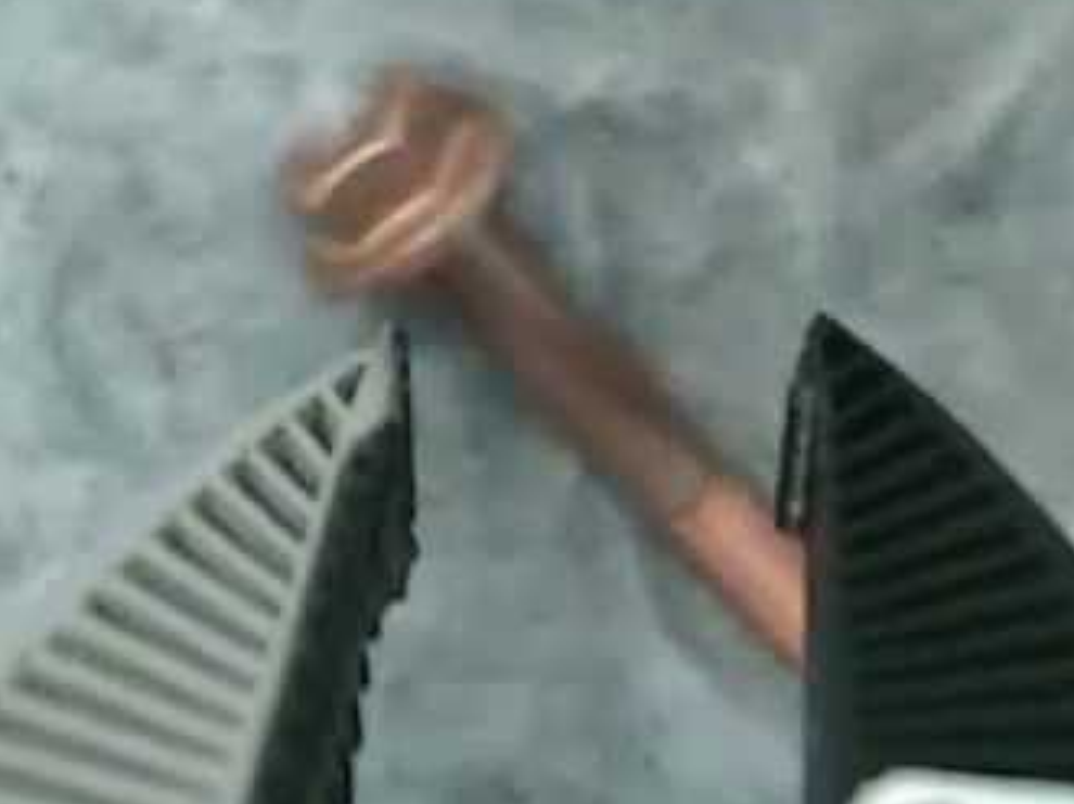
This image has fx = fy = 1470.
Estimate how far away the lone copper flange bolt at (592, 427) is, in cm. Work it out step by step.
Actual span ≈ 6.2 cm
Opposite edges: (348, 121), (769, 647)
Span in pixels = √((769 - 348)² + (647 - 121)²) = 674 px
Depth = focal length × actual span / span in pixels = 1470 × 6.2 / 674 = 13.5 cm
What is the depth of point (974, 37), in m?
0.13
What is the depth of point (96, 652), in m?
0.09
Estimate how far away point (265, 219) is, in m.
0.13
